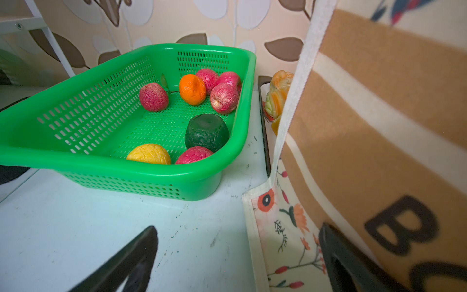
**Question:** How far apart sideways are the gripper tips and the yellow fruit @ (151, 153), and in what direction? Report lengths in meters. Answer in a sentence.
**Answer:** It comes to 0.104 m to the left.

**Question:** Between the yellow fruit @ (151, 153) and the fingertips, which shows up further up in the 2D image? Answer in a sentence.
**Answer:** The yellow fruit @ (151, 153) is further up in the 2D image.

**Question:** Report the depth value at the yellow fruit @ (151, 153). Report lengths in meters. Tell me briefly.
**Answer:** Approximately 0.197 m.

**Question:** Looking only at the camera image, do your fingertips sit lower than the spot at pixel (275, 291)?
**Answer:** No.

